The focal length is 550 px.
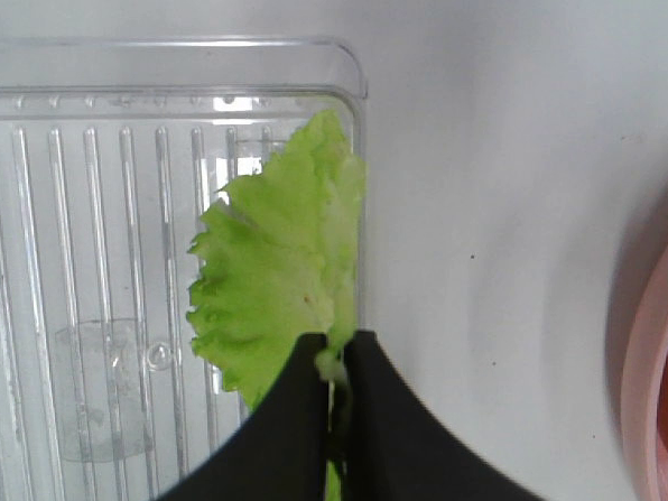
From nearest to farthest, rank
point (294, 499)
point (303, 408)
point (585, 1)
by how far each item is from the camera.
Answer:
point (294, 499) < point (303, 408) < point (585, 1)

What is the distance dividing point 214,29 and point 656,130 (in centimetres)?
14.7

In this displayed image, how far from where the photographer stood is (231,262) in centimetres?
17.8

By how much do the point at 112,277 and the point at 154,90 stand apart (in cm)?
6.3

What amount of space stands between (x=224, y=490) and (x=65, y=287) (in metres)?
0.143

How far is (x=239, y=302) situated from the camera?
180 millimetres

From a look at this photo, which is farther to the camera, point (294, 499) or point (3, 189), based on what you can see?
point (3, 189)

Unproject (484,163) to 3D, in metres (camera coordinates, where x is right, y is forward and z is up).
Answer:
(0.050, 0.183, 0.029)

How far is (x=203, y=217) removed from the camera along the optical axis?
17.9cm

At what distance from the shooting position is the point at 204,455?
0.660ft

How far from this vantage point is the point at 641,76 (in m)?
0.179

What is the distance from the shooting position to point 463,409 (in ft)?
0.663

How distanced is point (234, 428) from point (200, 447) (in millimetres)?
14

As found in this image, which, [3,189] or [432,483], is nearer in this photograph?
[432,483]

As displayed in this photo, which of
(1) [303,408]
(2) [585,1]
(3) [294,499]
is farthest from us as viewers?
(2) [585,1]

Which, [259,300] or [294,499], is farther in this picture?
[259,300]

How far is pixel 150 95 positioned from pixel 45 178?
44mm

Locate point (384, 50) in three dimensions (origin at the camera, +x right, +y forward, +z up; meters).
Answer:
(0.016, 0.174, 0.064)

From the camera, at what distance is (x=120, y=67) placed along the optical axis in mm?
172

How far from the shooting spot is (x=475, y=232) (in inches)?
7.41

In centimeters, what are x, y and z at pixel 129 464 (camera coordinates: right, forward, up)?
(-7.2, 20.1, -7.5)

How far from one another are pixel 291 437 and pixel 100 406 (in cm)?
14.2

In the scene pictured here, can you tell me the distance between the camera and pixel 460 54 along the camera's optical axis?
175mm
